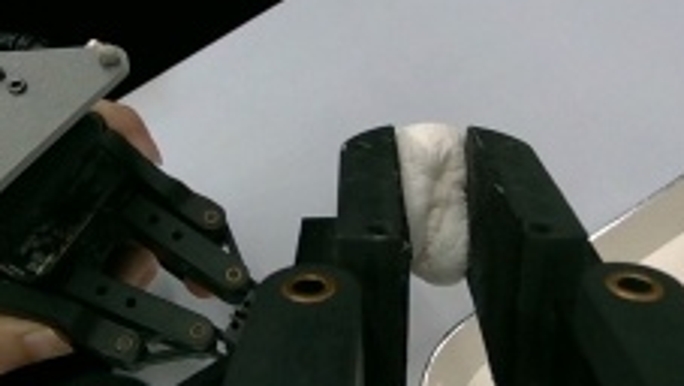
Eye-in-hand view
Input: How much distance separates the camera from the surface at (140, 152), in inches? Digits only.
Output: 9.2
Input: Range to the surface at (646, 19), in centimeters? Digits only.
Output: 30.4
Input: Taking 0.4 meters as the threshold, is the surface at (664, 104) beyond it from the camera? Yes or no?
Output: no
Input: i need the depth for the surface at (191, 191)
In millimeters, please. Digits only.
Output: 230
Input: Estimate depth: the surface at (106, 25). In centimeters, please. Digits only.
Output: 106.2
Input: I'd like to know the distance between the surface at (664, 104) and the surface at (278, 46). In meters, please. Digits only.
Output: 0.262
